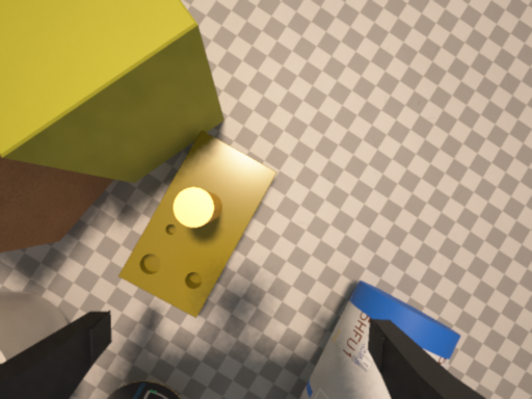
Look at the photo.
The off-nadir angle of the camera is 3°.
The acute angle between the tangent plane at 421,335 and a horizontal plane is 8°.
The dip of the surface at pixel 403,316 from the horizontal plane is 29°.
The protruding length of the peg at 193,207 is 0.057 meters.
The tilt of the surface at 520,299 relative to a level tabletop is 0°.
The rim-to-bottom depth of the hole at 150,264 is 0.009 meters.
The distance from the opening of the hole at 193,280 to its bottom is 0.016 meters.
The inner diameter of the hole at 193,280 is 0.011 meters.
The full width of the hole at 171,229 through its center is 0.007 meters.
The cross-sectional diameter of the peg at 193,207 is 0.020 meters.
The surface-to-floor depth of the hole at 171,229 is 0.009 meters.
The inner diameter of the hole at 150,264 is 0.014 meters.
